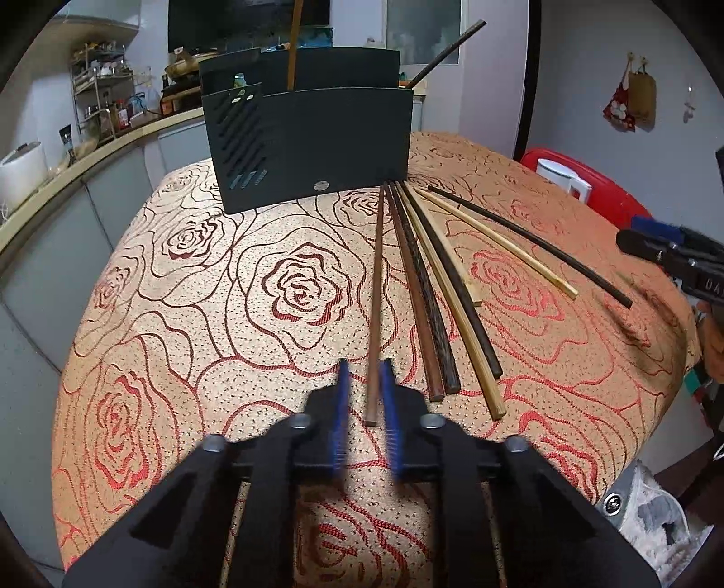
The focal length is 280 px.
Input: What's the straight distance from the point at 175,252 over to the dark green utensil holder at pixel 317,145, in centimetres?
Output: 16.7 cm
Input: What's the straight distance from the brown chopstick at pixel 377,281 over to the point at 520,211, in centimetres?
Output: 21.6 cm
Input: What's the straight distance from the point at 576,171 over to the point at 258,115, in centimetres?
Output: 91.1 cm
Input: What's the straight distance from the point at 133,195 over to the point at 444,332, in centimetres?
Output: 111.4 cm
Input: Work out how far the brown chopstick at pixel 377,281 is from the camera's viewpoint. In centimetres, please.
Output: 18.0 cm
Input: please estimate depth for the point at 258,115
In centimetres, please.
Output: 19.6 cm
